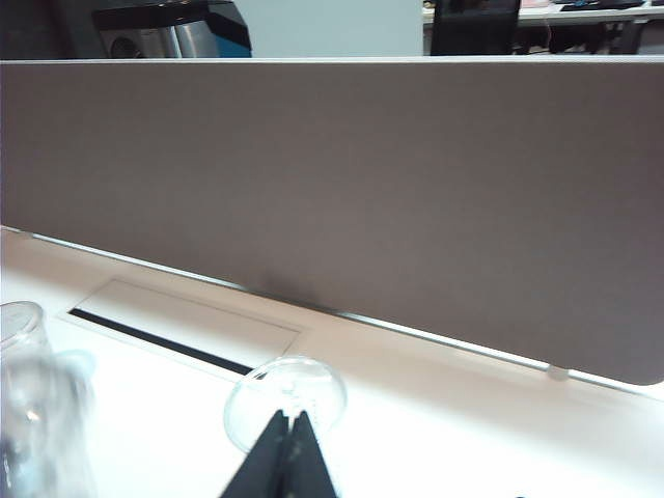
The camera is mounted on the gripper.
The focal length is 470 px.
- Tell me: the surface at (532, 253) or the surface at (56, 224), which is nearer the camera? Format: JSON
- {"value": "surface at (532, 253)"}
- From the camera, how far is the surface at (133, 227)? I need it in cm. Format: JSON
- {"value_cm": 77}
- Check if the surface at (354, 34) is closer to camera than the surface at (544, 439). Format: JSON
- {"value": false}
- How far are the surface at (354, 34) and the surface at (133, 227) from each other? I need it in cm. Format: JSON
- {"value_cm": 112}
- Distance of the surface at (184, 434) from camera < 100 centimetres? Format: JSON
- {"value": true}
- The surface at (544, 439) from the surface at (532, 253), distance? I need it in cm. Format: JSON
- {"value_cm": 19}
- What distance is the surface at (555, 350) from the camera at? I need it in cm. Format: JSON
- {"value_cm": 52}
